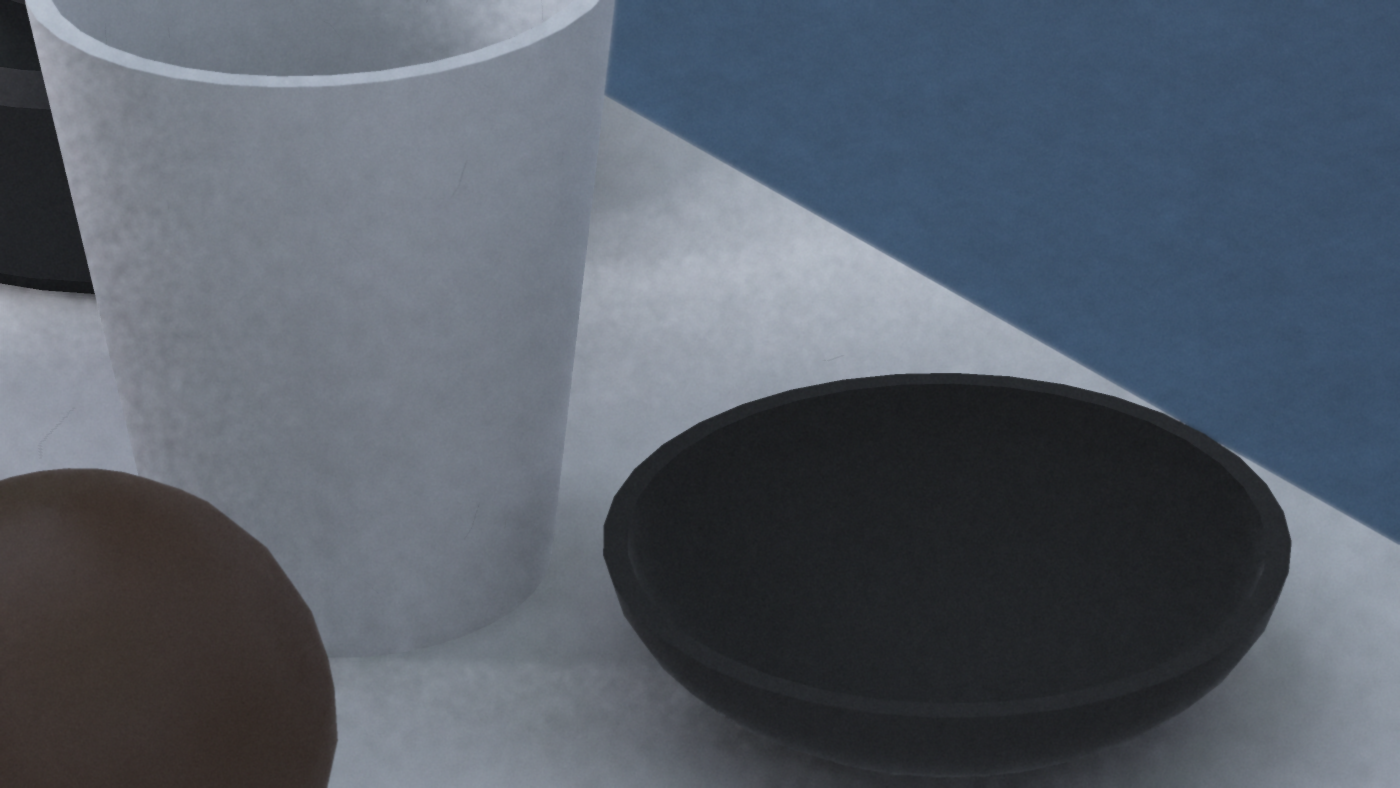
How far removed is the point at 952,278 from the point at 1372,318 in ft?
0.671

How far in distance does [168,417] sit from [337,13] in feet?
0.208

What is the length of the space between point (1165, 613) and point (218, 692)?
136mm

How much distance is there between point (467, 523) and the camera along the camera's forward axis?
554 mm

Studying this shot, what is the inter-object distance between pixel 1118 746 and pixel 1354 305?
1.642 metres

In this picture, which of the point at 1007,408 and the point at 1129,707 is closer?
the point at 1129,707

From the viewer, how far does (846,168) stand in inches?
90.64

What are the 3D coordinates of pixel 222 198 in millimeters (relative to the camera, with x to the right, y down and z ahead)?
(-56, -23, 522)

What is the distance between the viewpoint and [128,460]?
606mm

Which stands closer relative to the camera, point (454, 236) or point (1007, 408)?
point (454, 236)

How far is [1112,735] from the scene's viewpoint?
0.516 meters

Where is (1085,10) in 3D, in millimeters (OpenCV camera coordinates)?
(213, -212, 2477)

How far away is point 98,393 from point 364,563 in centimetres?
8.6

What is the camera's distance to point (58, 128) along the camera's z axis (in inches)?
21.28

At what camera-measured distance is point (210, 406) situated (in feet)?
1.778

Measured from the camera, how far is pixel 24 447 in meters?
0.610

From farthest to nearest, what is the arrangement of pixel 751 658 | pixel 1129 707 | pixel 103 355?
pixel 103 355 → pixel 751 658 → pixel 1129 707

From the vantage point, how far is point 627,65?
2.421 metres

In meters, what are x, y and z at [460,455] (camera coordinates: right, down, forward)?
(-0.029, 0.008, 0.548)

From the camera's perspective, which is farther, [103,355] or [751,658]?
[103,355]

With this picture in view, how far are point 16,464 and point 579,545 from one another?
0.263 ft

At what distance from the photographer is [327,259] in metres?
0.525

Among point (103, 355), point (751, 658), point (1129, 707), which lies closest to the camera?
point (1129, 707)
